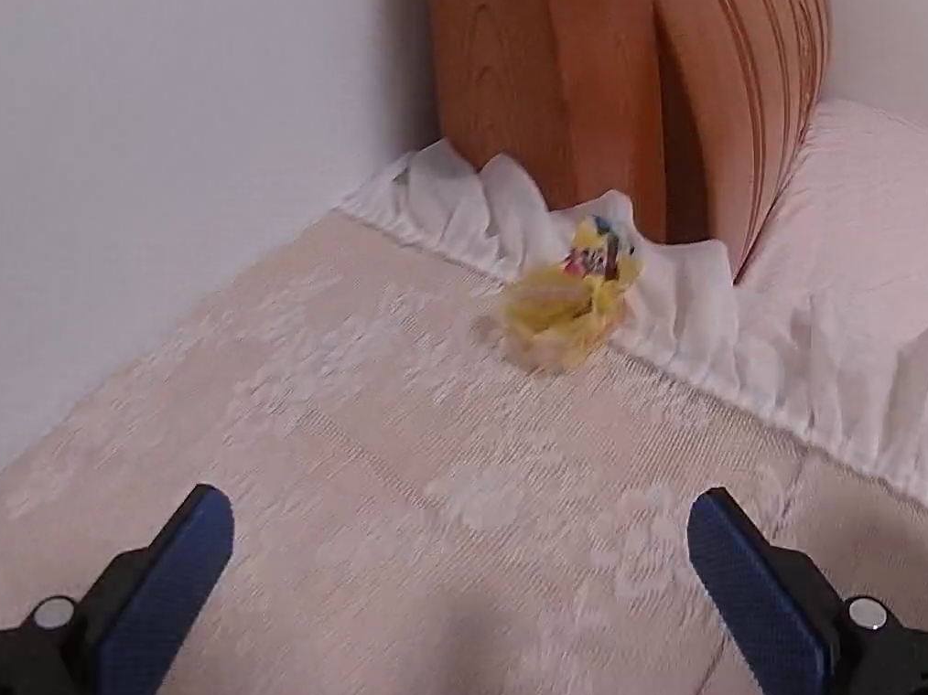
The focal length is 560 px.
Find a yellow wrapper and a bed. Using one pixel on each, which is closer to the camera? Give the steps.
Yellow wrapper: at (566, 298), depth: about 22.7 cm
Bed: at (379, 481), depth: about 20.5 cm
Compare the depths: 20.5 < 22.7
Closer: bed
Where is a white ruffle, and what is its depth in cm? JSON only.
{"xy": [699, 316], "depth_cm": 24.3}
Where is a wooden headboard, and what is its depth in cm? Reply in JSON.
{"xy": [617, 69], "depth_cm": 29.9}
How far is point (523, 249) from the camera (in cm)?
28.6
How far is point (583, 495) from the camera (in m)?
0.196
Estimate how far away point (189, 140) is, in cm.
23.6
